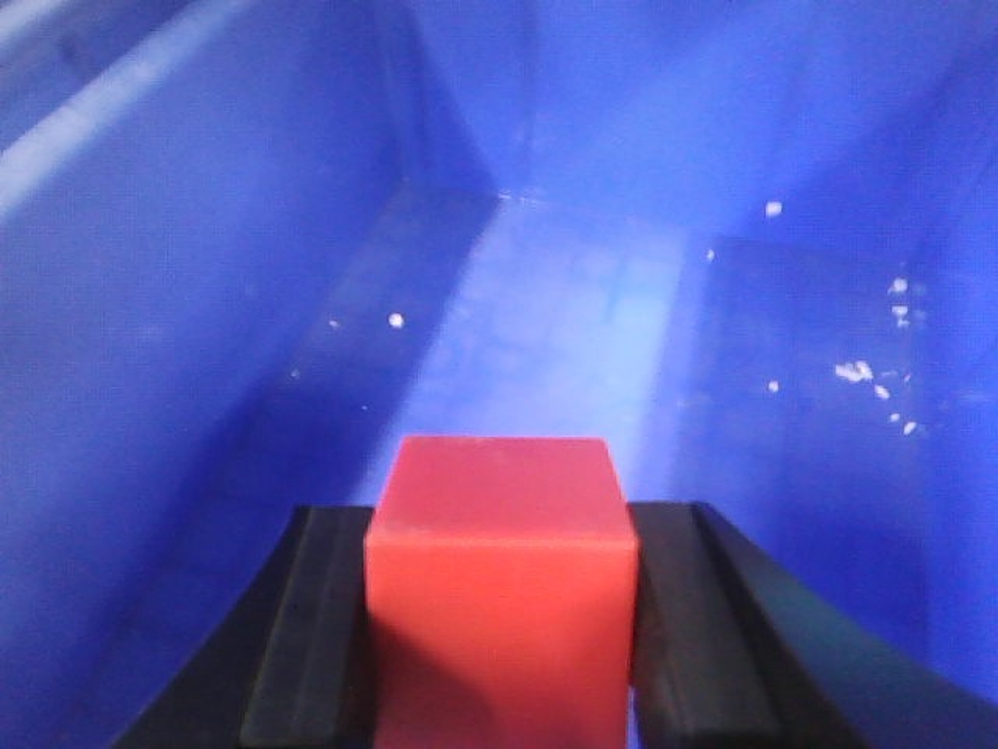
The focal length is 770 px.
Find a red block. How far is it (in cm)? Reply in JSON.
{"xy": [501, 554], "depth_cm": 9.0}
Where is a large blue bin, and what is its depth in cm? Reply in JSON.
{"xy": [309, 233], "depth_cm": 39.1}
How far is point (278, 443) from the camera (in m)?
0.362
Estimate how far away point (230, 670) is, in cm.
7.7
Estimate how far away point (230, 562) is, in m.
0.325
